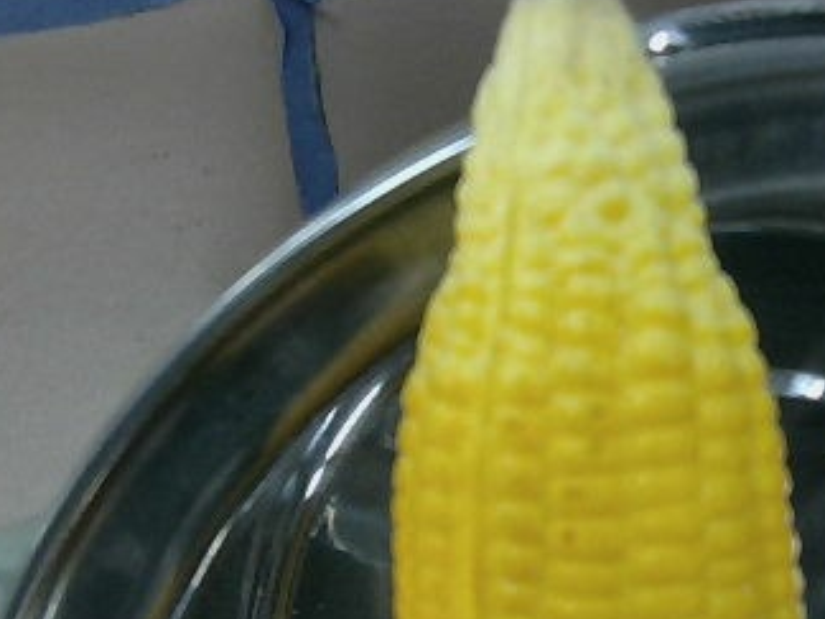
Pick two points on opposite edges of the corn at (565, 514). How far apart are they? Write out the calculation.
Real size ≈ 4.5 cm
Edges: (393, 517), (788, 512)
Size in the image = √((788 - 393)² + (517 - 512)²) = 395 px
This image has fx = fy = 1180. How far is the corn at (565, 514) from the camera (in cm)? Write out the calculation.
Depth = focal length × real size / size in the image = 1180 × 4.5 / 395 = 13.4 cm
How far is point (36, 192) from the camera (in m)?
0.264
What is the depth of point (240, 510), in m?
0.169
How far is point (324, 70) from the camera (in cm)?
25.9
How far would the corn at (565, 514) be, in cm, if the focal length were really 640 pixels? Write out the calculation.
Depth = focal length × real size / size in the image = 640 × 4.5 / 395 = 7.3 cm
